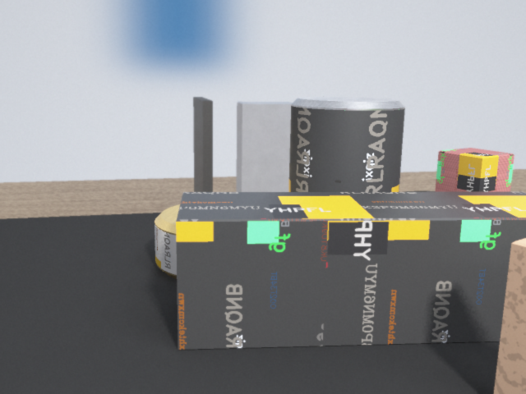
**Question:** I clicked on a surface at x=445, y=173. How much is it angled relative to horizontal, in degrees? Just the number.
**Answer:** 90

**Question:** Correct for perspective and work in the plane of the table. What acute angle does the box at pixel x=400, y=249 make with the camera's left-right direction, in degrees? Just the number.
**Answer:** 5

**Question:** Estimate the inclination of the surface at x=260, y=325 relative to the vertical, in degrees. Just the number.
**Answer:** 0

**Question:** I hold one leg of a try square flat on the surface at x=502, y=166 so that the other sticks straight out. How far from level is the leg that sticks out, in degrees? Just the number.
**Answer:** 0

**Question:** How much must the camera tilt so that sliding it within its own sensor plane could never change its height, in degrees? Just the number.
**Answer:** 77

